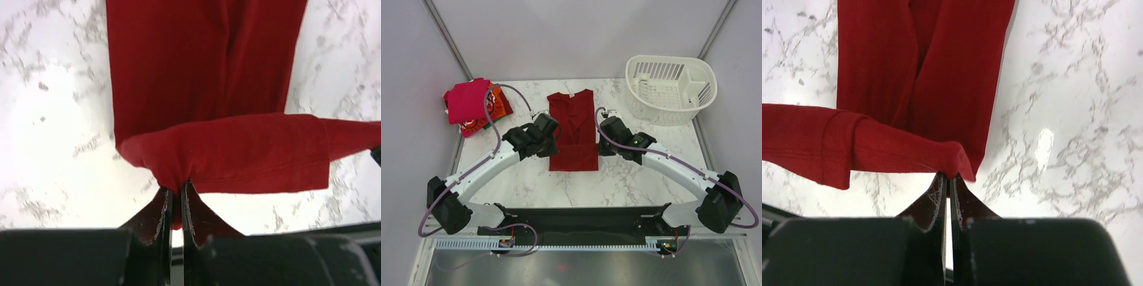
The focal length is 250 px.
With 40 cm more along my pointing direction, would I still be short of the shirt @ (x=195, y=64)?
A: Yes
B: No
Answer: B
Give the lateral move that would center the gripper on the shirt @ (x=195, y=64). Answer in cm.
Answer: right by 1.9 cm
